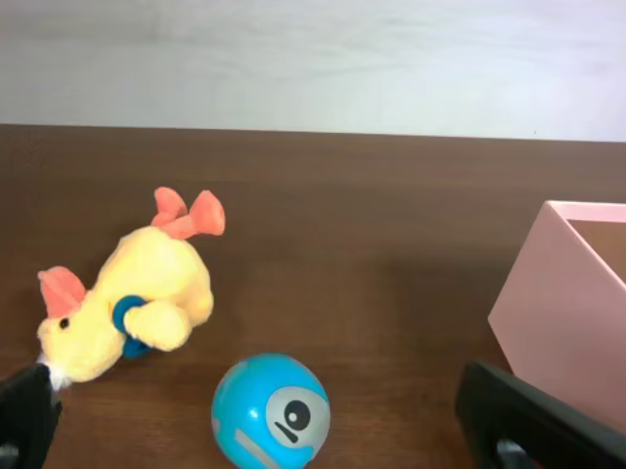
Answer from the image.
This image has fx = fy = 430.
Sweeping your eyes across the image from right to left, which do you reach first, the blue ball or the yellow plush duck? the blue ball
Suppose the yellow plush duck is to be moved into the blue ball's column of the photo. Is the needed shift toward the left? no
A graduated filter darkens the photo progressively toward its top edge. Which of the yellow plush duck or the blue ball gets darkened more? the yellow plush duck
